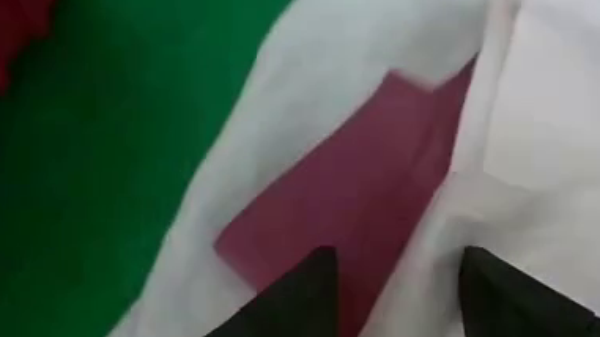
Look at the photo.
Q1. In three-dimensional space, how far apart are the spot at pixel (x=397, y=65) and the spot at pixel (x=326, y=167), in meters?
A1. 0.06m.

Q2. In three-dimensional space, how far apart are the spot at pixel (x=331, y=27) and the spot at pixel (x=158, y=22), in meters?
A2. 0.11m.

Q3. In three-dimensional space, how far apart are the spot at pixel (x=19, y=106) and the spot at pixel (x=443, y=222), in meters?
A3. 0.20m.

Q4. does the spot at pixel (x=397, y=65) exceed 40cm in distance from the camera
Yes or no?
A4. No.

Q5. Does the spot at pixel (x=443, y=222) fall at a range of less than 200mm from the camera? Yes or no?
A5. Yes.

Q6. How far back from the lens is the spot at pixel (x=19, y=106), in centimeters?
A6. 23cm.

